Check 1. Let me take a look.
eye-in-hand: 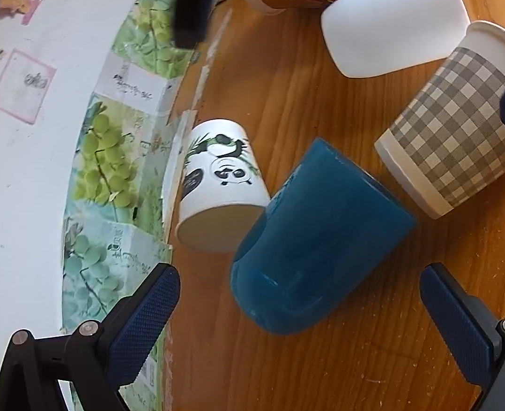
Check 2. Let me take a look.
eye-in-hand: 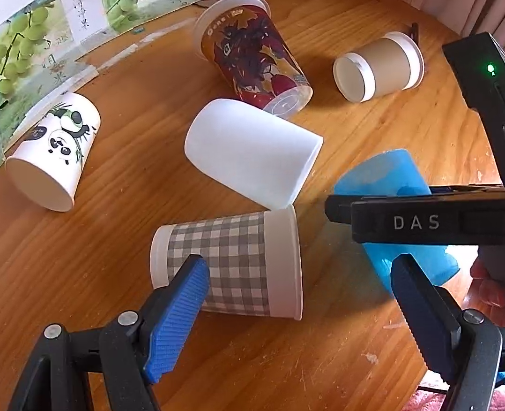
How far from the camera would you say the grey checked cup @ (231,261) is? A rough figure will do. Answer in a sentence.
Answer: Measured from the camera, the grey checked cup @ (231,261) is 0.15 metres away.
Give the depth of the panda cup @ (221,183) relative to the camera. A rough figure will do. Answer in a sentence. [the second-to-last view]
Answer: The panda cup @ (221,183) has a depth from the camera of 0.18 metres.
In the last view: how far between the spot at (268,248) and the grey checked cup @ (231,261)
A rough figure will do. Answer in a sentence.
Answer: distance from the spot at (268,248) to the grey checked cup @ (231,261) is roughly 0.02 metres
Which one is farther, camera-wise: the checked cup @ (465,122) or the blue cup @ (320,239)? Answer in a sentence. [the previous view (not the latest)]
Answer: In terms of distance to the camera, between the checked cup @ (465,122) and the blue cup @ (320,239) the larger belongs to the blue cup.
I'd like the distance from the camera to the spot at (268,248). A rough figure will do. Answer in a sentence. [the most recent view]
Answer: From where the picture was taken, the spot at (268,248) is about 0.15 metres away.
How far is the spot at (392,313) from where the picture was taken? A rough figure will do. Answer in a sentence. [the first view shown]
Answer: The spot at (392,313) lies at roughly 0.15 metres from the camera.
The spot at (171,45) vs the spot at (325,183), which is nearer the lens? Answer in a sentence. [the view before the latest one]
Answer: Out of the spot at (171,45) and the spot at (325,183), closest to the camera is the spot at (325,183).
